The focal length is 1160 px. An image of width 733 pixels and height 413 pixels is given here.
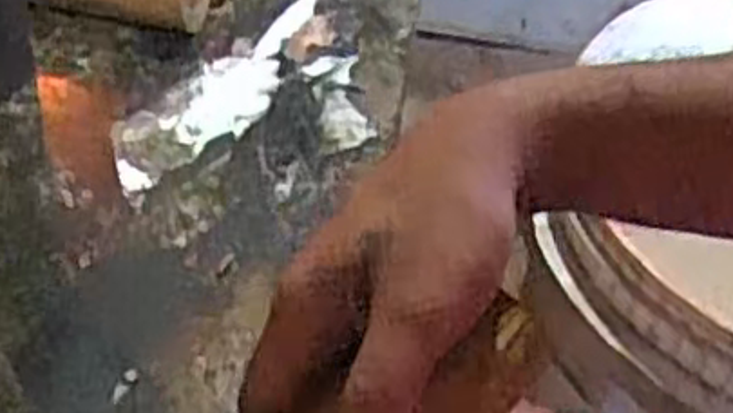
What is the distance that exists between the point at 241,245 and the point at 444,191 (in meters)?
0.225

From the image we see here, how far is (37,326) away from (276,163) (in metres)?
0.160

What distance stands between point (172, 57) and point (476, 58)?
2.114 feet

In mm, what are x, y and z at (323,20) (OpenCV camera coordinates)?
(-28, -118, 734)

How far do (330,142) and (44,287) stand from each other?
179 mm

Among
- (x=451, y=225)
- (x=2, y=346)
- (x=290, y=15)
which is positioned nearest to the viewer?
(x=451, y=225)

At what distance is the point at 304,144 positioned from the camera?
2.111ft

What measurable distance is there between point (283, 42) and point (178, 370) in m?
0.260

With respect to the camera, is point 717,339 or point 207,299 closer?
point 207,299

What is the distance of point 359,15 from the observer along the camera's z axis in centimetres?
73.5

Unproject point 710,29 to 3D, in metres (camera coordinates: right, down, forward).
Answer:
(0.259, -0.133, 0.873)

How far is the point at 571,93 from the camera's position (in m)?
0.390

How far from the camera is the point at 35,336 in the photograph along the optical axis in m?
0.533

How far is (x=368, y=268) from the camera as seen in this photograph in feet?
1.214

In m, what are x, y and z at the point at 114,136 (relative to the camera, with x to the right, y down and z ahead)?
(-0.139, -0.039, 0.639)

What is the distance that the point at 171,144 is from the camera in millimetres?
642

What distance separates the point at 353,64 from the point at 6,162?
0.212m

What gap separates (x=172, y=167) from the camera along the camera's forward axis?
2.063 ft

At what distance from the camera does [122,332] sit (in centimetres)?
53.9

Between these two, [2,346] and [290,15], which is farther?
[290,15]

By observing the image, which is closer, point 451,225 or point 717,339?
point 451,225

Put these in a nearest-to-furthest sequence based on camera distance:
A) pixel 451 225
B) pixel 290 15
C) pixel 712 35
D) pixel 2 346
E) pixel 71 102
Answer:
pixel 451 225
pixel 2 346
pixel 71 102
pixel 290 15
pixel 712 35

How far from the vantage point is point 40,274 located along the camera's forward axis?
0.561 meters
